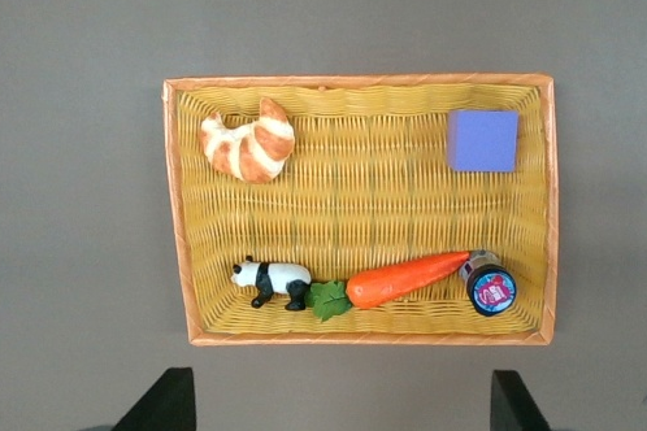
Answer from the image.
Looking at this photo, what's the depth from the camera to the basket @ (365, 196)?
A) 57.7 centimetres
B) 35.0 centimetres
A)
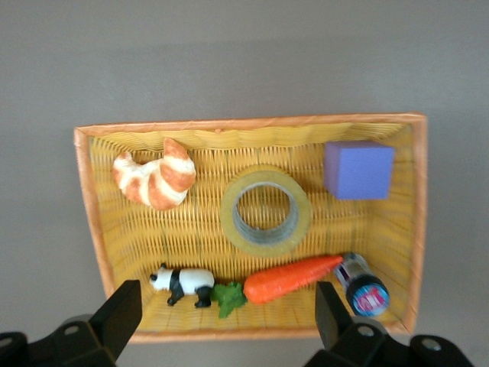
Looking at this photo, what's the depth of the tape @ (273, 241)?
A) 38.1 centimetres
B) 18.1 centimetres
A)
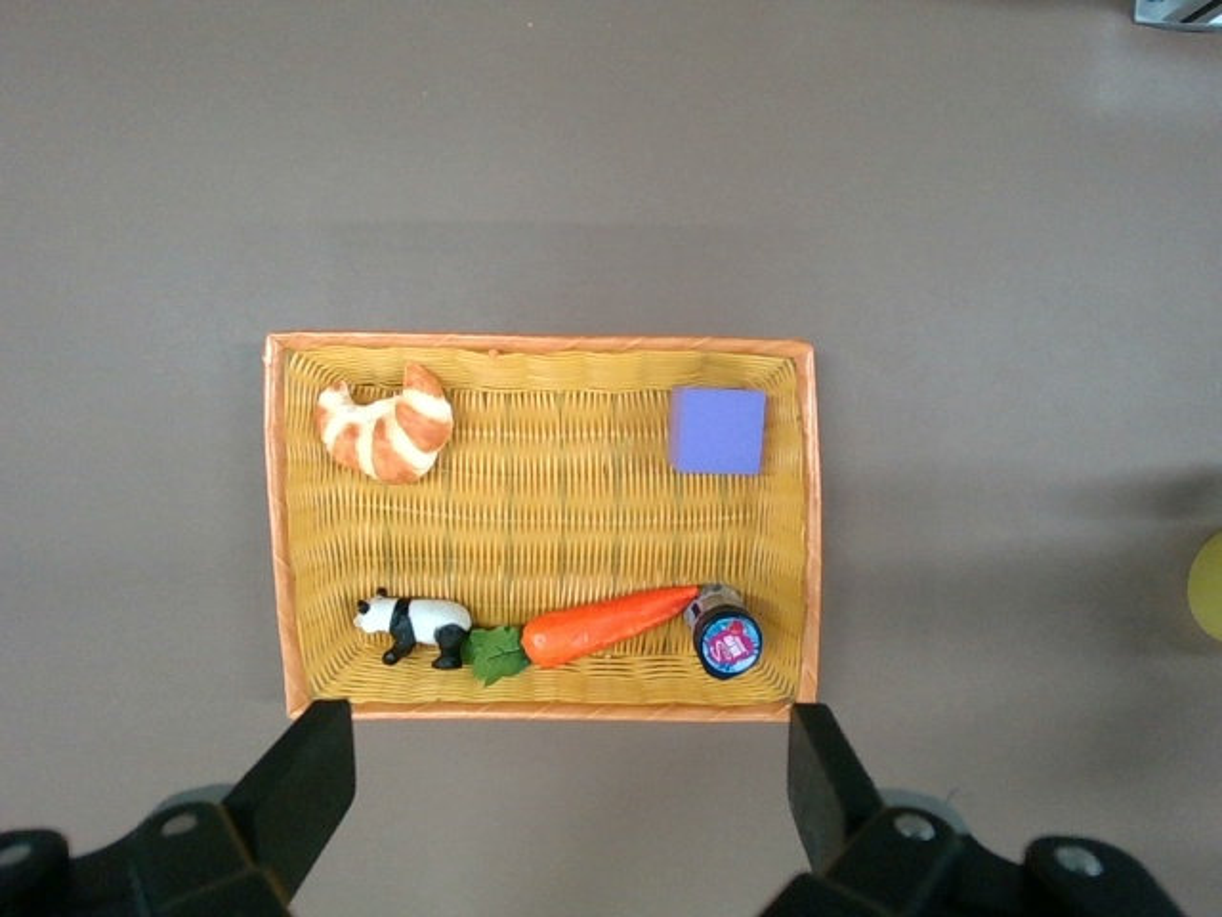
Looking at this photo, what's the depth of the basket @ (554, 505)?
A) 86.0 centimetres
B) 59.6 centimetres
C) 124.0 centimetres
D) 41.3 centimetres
B)
